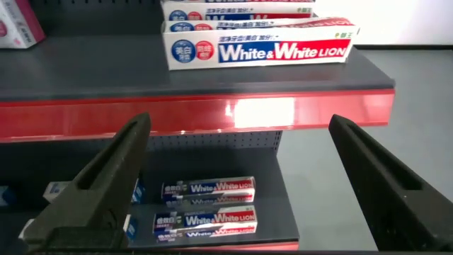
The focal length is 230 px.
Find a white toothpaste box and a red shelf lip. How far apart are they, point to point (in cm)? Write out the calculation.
White toothpaste box: pixel (307, 41), depth ≈ 25.9 cm
Red shelf lip: pixel (85, 119), depth ≈ 23.4 cm
Difference across the image ≈ 25.1 cm
Depth difference = 25.9 - 23.4 = 2.5 cm
Total distance = sqrt(difference across the image^2 + depth difference^2) = sqrt(25.1^2 + 2.5^2) = 25.2 cm
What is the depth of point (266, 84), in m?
0.233
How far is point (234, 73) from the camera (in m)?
0.260
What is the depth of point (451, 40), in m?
2.322
